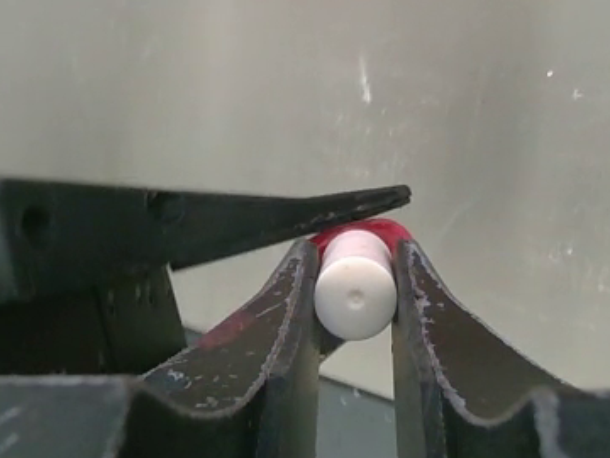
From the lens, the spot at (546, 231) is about 32.3 cm away.
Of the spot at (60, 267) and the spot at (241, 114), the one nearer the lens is the spot at (60, 267).
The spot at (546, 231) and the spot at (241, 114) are 19.8 cm apart.
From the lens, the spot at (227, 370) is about 8.4 cm away.
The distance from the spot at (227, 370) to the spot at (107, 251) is 6.3 cm.
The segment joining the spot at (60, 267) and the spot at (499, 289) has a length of 25.8 cm.
